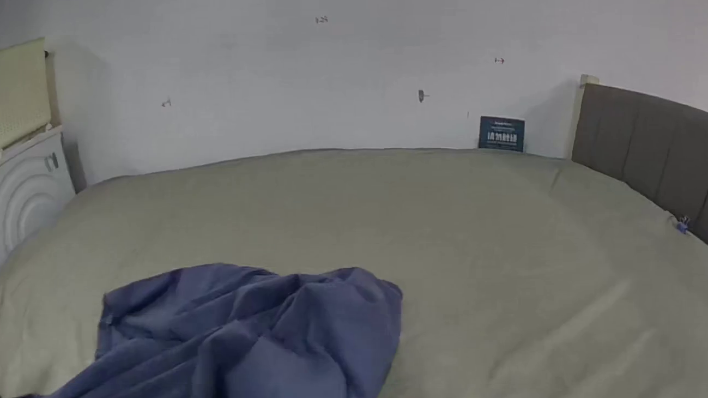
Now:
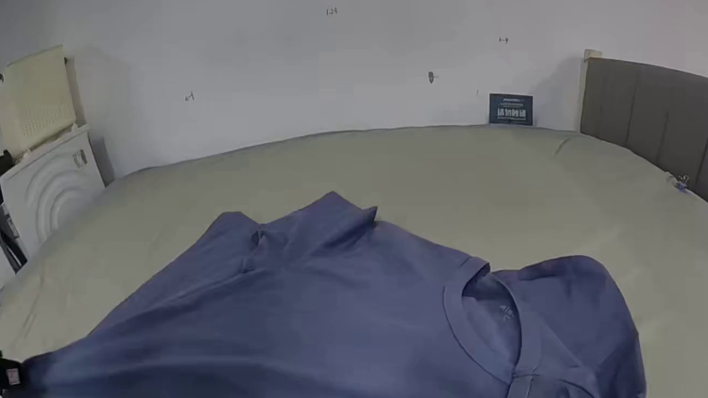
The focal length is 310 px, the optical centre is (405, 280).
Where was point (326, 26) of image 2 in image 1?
[315, 36]
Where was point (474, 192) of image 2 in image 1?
[471, 232]
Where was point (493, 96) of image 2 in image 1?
[484, 119]
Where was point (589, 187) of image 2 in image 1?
[590, 229]
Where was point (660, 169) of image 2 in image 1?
[658, 207]
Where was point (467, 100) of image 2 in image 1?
[457, 122]
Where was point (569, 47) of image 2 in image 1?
[566, 71]
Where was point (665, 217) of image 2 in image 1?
[668, 264]
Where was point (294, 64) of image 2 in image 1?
[278, 73]
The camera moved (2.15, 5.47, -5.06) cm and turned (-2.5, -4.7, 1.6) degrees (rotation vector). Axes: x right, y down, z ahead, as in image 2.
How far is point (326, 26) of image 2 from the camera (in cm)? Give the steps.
In image 1: (315, 36)
Lens distortion: too large to triangulate
Estimated depth ~ 83.6 cm
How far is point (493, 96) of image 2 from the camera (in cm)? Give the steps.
In image 1: (484, 119)
Lens distortion: too large to triangulate
Estimated depth ~ 101.8 cm
